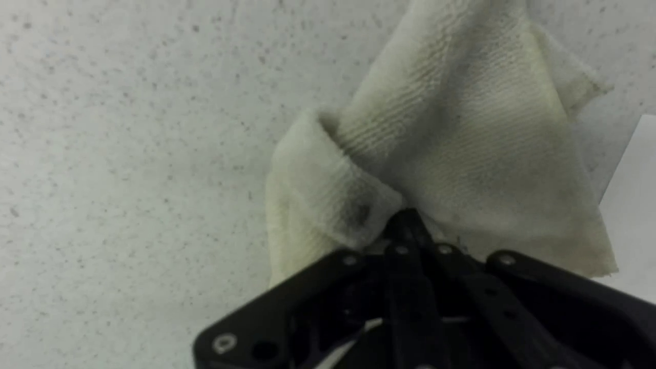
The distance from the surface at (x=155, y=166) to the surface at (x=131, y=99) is 2.8cm.
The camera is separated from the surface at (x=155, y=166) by 15.5cm.
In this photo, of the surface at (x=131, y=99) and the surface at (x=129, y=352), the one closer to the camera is the surface at (x=131, y=99).
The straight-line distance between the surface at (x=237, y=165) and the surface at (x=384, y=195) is 6.3cm.
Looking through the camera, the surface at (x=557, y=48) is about 14.3cm away.
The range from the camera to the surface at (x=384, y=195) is 15.1cm.
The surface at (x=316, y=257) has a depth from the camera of 14.6cm.
